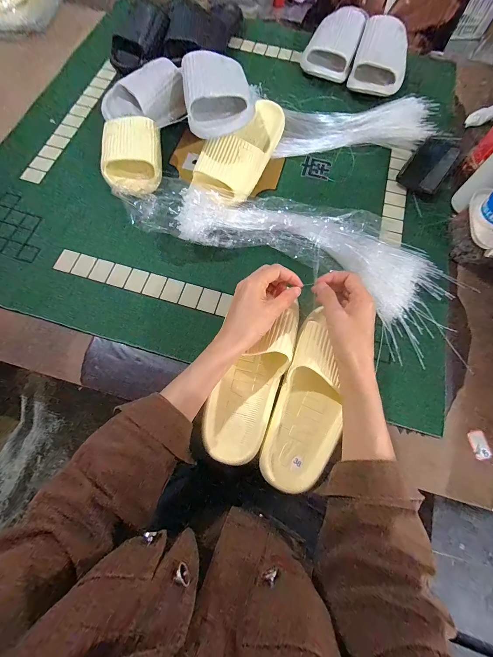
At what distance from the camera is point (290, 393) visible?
0.367 metres

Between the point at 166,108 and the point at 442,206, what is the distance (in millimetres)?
548

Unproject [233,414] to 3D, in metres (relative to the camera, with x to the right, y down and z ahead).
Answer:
(-0.017, 0.114, 0.359)

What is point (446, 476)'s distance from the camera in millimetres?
360

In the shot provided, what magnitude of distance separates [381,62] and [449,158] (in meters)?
0.264

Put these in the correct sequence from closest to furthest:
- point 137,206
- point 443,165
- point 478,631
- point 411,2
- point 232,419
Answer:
point 232,419, point 137,206, point 443,165, point 411,2, point 478,631

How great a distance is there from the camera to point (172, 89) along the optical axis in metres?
0.493

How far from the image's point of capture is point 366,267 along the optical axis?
0.422 meters

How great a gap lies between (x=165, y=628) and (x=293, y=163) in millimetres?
666

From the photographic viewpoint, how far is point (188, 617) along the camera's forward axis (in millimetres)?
209

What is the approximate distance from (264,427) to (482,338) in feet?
1.221

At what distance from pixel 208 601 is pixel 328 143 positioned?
722mm

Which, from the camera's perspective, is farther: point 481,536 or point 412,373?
point 481,536

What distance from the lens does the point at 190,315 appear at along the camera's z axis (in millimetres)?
425

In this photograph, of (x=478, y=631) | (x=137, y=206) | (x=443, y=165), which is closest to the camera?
(x=137, y=206)

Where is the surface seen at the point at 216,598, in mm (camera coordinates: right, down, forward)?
(-27, 240, 240)

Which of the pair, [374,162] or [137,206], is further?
[374,162]

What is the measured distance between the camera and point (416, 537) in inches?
9.98

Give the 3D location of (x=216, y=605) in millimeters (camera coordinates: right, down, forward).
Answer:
(-26, 240, 234)

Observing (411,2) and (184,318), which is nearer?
(184,318)

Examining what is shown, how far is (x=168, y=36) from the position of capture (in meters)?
0.596

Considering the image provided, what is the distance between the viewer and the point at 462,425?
0.382 m

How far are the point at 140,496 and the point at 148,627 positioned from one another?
0.345 ft
